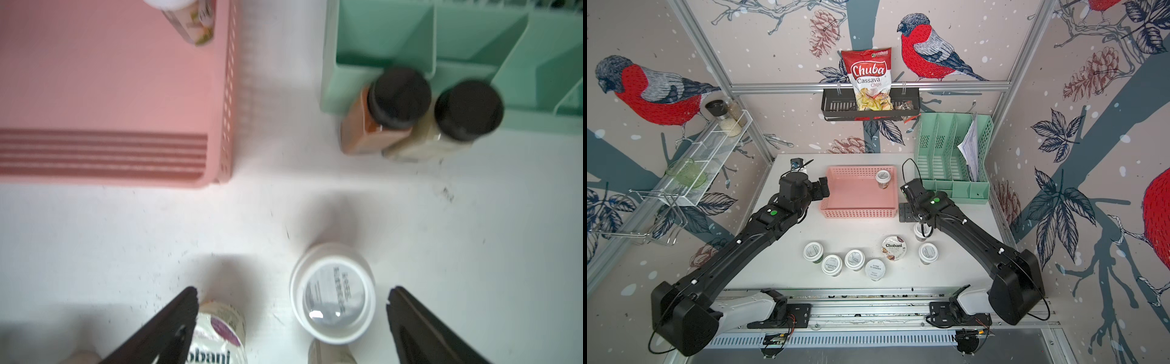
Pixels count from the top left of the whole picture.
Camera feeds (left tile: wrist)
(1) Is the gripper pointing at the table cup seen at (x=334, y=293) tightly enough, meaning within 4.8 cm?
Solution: No.
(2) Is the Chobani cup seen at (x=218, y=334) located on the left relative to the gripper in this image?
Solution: Yes.
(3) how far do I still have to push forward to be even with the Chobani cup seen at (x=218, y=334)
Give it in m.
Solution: 0.042 m.
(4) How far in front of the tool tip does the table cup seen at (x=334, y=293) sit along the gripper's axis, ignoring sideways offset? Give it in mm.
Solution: 50 mm.
